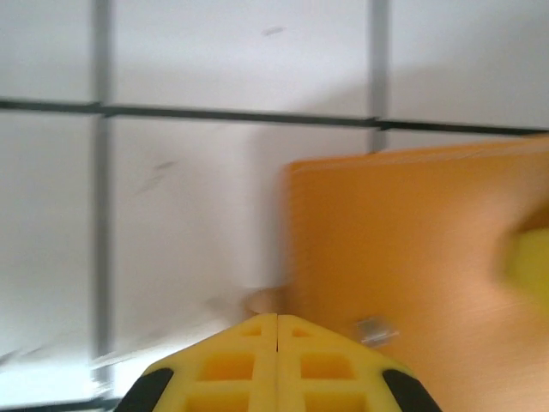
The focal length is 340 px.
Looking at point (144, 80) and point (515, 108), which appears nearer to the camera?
point (144, 80)

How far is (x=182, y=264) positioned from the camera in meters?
0.119

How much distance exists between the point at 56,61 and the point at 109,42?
0.059ft

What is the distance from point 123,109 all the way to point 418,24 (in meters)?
0.116

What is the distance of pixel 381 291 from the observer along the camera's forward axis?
121 millimetres

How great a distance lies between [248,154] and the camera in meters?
0.122

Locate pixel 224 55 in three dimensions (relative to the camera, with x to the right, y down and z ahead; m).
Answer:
(-0.017, -0.054, 0.120)

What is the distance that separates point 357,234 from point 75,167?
0.098 m

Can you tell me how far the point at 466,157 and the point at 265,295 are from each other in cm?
8.4

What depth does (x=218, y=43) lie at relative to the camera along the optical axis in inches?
4.70

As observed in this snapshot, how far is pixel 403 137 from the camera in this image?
0.435 feet

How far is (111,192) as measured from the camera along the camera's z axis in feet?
0.375

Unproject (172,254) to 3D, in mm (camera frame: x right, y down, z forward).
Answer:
(-35, 16, 118)

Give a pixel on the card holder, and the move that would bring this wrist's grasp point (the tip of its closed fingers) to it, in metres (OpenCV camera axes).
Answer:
(412,258), offset (0.048, -0.016, 0.026)

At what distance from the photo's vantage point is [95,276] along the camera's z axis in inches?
4.49

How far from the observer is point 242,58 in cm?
12.1

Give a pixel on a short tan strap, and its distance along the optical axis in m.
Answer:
(264, 300), 0.124 m

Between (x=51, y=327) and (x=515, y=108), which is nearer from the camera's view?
(x=51, y=327)
